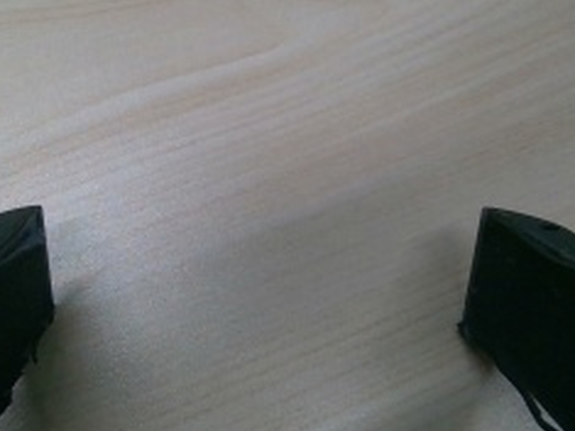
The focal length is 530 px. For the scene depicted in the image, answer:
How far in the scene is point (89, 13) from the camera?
0.138 meters

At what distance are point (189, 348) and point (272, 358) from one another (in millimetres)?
16

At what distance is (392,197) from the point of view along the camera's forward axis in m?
0.122

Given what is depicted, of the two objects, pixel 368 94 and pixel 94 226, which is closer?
pixel 94 226

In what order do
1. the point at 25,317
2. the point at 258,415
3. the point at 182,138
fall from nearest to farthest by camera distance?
the point at 25,317 < the point at 258,415 < the point at 182,138

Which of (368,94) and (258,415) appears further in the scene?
(368,94)

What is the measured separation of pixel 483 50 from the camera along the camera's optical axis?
14.6 centimetres

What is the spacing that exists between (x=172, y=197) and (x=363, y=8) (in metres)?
0.077

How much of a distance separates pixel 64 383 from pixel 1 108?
0.069 m

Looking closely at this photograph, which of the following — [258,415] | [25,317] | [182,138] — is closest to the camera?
[25,317]

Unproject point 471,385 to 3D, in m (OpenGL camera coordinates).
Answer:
(0.034, -0.032, -0.105)

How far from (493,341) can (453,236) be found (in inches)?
1.20

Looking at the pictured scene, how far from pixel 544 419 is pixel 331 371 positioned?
3.9cm

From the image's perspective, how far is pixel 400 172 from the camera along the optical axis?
125 millimetres

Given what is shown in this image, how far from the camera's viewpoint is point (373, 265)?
11.4cm

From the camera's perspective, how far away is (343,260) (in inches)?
4.47

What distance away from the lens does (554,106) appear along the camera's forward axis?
5.49 inches

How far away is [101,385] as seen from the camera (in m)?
0.096

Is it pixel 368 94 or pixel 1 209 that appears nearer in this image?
pixel 1 209

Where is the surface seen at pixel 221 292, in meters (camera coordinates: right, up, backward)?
(-0.014, -0.016, -0.107)

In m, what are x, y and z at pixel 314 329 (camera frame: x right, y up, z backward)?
(0.005, -0.022, -0.106)

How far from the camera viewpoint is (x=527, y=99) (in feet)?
0.459

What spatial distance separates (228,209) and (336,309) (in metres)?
0.031
